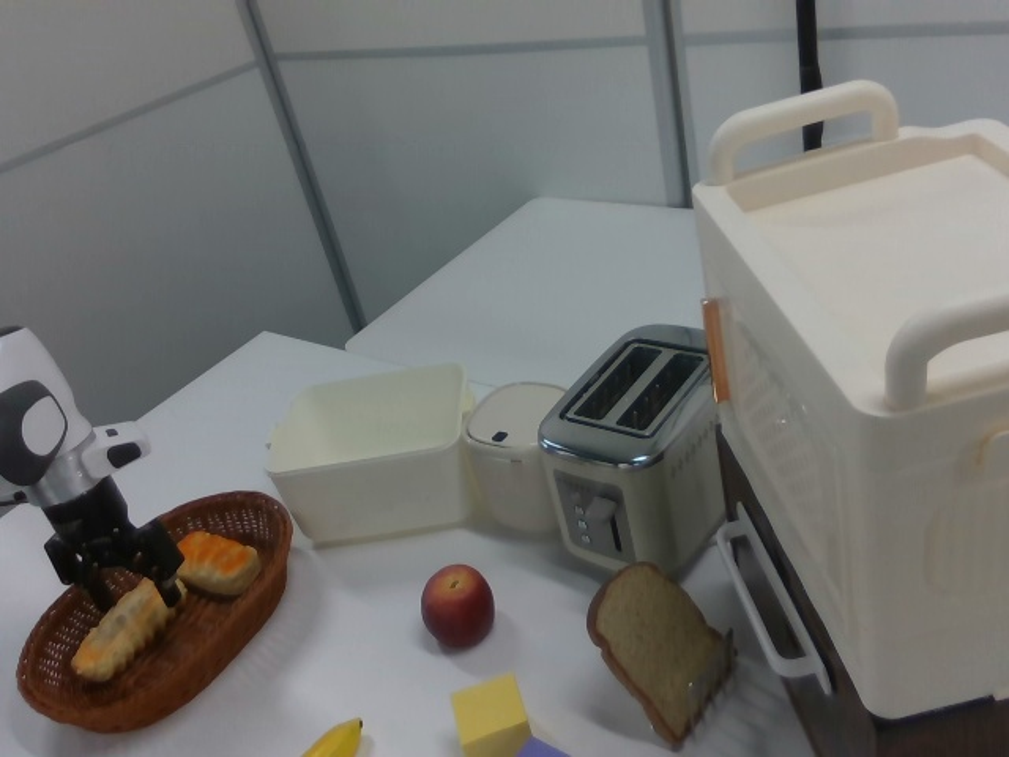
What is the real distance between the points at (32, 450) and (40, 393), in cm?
6.2
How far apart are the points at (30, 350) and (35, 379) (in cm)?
2.9
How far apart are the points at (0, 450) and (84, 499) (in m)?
0.159
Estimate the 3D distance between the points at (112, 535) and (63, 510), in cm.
6.1
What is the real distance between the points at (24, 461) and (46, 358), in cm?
13.1
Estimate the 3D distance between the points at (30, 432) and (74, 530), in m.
0.164
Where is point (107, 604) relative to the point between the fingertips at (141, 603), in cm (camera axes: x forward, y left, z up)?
1.1, 4.2, -0.4
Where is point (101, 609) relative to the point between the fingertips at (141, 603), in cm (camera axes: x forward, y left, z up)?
0.3, 4.6, -0.8
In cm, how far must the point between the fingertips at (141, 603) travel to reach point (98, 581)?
5.5
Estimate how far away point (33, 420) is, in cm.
88.4
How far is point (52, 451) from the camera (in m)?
0.898
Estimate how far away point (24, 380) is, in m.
0.915
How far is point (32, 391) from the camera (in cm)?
90.4
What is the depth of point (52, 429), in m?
0.908
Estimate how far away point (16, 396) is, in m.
0.884
